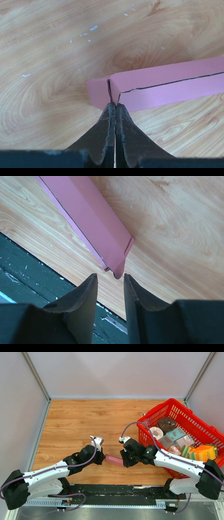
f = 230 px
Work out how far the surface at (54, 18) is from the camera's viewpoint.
219 mm
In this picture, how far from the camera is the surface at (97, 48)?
229 mm
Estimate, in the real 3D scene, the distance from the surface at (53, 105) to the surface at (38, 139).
34 mm
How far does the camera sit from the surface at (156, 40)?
248 mm
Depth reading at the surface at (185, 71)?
152 mm
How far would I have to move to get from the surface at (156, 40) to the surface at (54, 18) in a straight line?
109 mm
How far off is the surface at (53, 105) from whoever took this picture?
216 mm
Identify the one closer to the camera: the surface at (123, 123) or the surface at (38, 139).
The surface at (123, 123)
